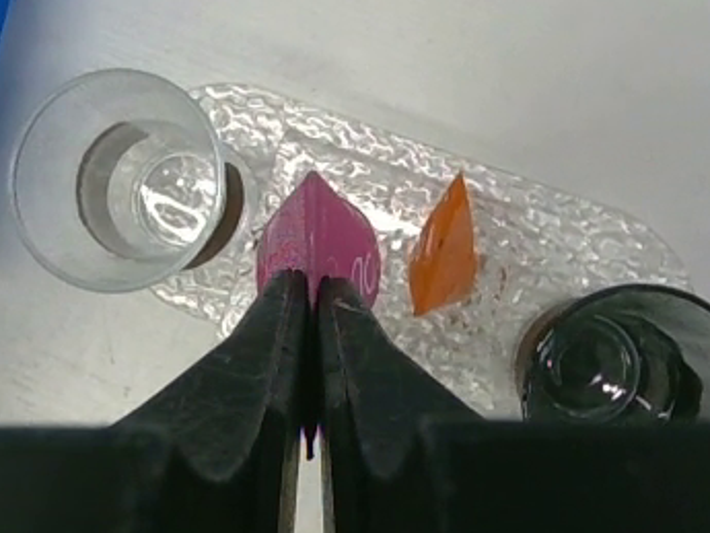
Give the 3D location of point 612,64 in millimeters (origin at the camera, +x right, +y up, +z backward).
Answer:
(125, 99, -392)

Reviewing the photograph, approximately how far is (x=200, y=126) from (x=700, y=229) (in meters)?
0.243

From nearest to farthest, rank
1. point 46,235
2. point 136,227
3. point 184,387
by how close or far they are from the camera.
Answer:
point 184,387 < point 46,235 < point 136,227

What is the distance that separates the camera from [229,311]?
0.404 metres

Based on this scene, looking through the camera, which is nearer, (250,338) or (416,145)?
(250,338)

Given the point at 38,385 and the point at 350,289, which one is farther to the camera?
the point at 38,385

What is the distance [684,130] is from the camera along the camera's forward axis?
15.39 inches

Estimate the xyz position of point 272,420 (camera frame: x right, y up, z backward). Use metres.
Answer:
(-0.008, -0.015, -0.082)

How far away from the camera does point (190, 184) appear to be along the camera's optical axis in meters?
0.398

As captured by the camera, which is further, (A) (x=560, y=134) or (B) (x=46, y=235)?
(A) (x=560, y=134)

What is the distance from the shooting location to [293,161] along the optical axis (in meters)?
0.400

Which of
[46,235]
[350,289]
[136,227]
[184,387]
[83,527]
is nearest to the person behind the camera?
[83,527]

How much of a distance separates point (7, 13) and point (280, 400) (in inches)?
15.23

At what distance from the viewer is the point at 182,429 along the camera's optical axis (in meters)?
0.080

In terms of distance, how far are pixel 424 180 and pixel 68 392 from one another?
0.208 m

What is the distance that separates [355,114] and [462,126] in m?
0.053

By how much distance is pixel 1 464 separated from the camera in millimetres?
33

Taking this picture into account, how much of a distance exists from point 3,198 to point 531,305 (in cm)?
27.2

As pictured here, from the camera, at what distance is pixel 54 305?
409 millimetres

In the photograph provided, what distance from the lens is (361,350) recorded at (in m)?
0.104

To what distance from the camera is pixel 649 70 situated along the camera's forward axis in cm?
39.1

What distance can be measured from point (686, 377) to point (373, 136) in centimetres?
17.7

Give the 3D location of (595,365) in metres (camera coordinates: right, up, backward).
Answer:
(0.108, -0.044, -0.374)
